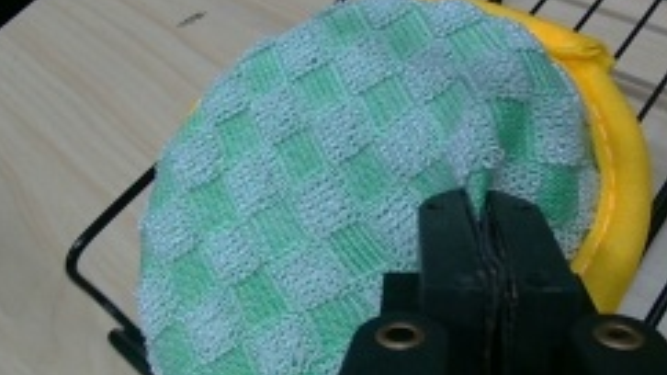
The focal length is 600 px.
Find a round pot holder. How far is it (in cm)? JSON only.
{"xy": [423, 95], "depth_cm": 12.5}
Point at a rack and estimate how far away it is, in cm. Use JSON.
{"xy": [660, 97], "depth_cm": 22.5}
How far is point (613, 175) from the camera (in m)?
0.135
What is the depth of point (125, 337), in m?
0.178
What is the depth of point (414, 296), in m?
0.089
